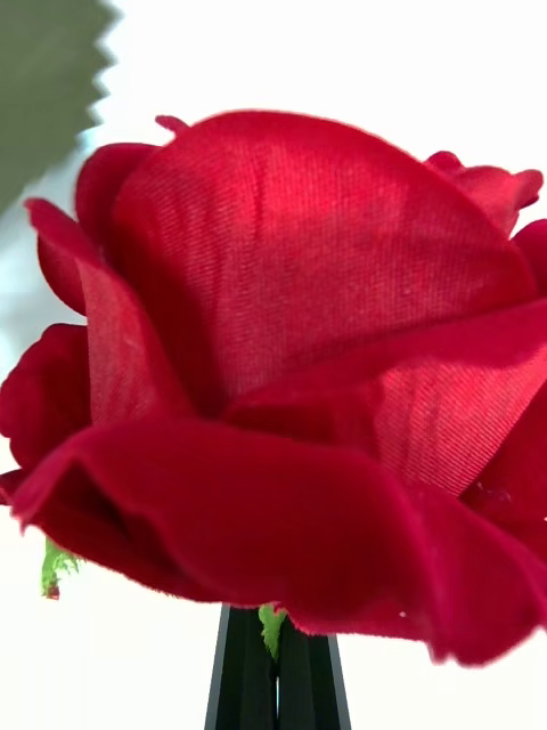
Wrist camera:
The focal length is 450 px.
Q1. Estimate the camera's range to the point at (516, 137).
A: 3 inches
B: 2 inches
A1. A: 3 inches

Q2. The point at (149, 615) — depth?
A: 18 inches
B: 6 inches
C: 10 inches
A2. B: 6 inches

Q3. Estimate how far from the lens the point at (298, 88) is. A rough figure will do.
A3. 3 inches

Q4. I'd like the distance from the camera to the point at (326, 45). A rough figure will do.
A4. 3 inches

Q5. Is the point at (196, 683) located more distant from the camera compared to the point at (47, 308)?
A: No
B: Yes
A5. B: Yes

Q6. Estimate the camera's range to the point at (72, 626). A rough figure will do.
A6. 6 inches

